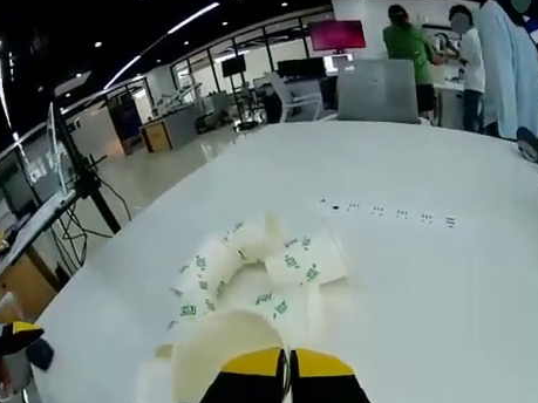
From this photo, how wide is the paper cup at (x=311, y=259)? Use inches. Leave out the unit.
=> 1.9
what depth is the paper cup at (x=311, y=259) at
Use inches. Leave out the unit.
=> 10.5
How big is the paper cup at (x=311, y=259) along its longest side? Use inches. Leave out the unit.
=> 3.2
